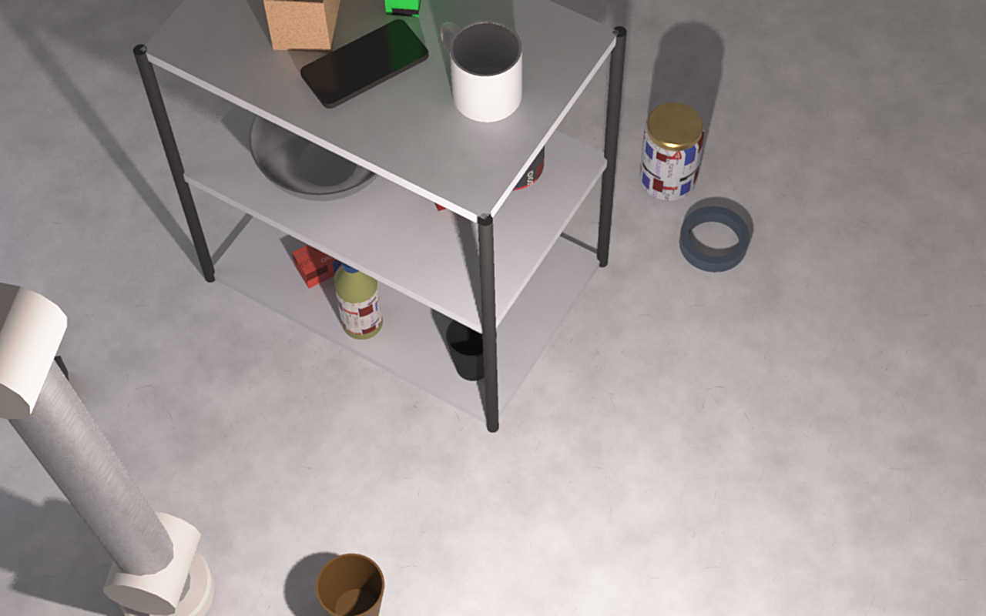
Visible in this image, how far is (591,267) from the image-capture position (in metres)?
2.409

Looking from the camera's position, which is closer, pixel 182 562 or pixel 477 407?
pixel 182 562

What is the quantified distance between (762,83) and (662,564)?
81.7 cm

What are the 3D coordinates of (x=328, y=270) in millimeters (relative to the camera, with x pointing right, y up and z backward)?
(-235, 53, -2388)

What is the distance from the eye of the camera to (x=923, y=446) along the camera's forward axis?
2273 millimetres

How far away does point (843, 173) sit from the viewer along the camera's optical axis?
2504 millimetres

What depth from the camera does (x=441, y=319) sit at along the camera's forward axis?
237.0cm

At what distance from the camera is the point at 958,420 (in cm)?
229.3

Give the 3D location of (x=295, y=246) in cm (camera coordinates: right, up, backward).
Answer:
(-28.8, 9.0, -243.6)

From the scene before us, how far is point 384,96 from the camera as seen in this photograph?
194.1cm

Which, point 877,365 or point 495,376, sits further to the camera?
point 877,365

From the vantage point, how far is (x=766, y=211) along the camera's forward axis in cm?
247.2

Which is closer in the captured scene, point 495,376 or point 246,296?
point 495,376

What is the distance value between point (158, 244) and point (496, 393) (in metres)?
0.597

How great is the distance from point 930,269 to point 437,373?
0.729 m

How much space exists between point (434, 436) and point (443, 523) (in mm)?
129

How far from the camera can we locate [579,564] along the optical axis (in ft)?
7.202
